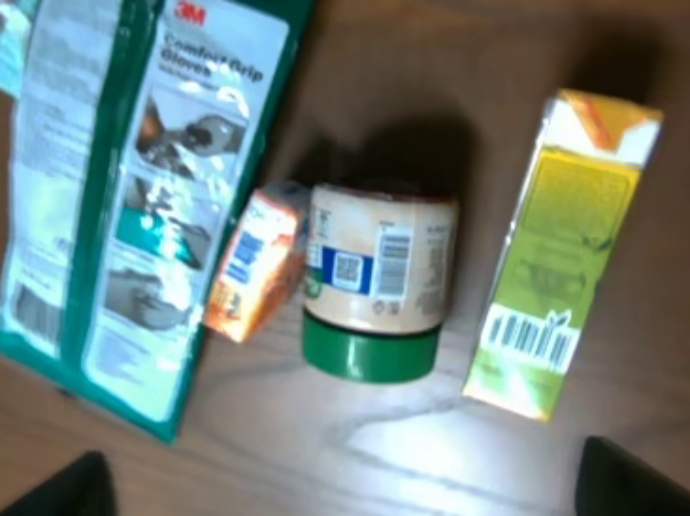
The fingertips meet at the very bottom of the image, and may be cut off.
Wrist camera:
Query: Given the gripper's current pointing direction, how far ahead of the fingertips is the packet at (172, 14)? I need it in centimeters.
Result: Estimated 23.9cm.
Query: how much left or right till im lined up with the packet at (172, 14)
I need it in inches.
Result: My estimate is 3.0in left.
